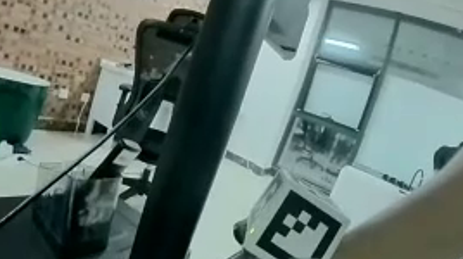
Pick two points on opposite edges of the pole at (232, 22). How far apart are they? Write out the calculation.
Actual size ≈ 4.7 cm
Opposite edges: (207, 13), (264, 33)
Size in pixels = √((264 − 207)² + (33 − 13)²) = 60 px
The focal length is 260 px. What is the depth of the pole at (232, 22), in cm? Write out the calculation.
Depth = focal length × actual size / size in pixels = 260 × 4.7 / 60 = 20.4 cm
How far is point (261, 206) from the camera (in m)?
0.197
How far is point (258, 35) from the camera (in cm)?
19.4
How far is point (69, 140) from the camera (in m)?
2.400
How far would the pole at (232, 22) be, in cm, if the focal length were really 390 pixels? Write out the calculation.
Depth = focal length × actual size / size in pixels = 390 × 4.7 / 60 = 30.6 cm
